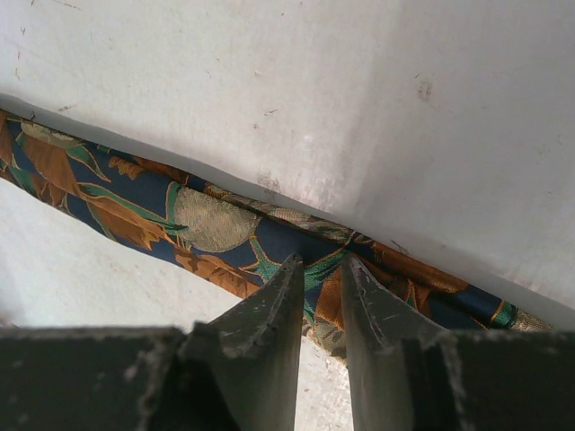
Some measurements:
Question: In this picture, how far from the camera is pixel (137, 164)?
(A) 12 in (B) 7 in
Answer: (B) 7 in

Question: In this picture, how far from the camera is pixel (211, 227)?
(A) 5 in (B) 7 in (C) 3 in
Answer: (B) 7 in

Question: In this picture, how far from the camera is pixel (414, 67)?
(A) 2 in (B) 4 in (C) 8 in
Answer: (B) 4 in

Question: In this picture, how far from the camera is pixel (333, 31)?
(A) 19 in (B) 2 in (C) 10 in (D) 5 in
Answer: (D) 5 in

